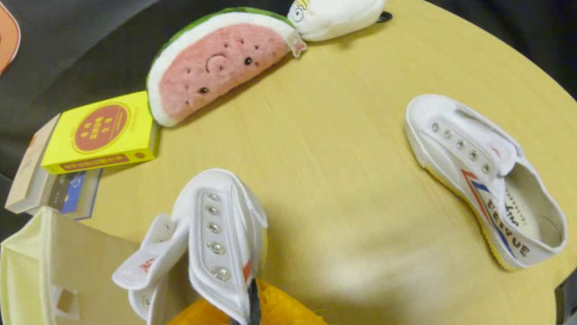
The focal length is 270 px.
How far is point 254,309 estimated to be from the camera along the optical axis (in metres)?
0.109

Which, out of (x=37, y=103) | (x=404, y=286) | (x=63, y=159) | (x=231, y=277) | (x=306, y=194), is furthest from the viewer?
(x=37, y=103)

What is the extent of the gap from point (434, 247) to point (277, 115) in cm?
30.4

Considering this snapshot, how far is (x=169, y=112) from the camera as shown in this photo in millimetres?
438

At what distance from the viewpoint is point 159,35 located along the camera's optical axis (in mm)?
567

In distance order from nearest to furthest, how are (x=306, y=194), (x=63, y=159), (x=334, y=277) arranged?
1. (x=334, y=277)
2. (x=306, y=194)
3. (x=63, y=159)

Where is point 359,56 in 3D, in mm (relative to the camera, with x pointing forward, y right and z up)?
(432, 128, 210)

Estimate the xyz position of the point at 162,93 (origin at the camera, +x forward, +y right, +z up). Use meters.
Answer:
(0.408, -0.207, 0.133)

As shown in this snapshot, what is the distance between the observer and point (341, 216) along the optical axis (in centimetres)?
28.5

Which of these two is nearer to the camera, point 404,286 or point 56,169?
point 404,286

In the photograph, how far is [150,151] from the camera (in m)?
0.433

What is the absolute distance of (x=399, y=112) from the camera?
336 mm

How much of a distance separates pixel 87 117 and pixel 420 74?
0.636m

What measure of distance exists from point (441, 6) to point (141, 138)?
1.065 m

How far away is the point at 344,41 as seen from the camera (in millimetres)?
470

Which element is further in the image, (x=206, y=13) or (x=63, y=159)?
(x=206, y=13)

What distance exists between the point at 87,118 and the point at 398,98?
58.4cm

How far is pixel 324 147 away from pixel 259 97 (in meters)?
0.177

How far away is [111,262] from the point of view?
0.254 meters

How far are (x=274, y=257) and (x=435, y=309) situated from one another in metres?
0.185

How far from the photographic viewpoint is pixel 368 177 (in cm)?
30.1

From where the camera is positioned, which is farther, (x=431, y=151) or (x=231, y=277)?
(x=431, y=151)

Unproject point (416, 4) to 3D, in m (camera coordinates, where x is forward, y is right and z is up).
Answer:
(0.470, 0.313, 0.409)
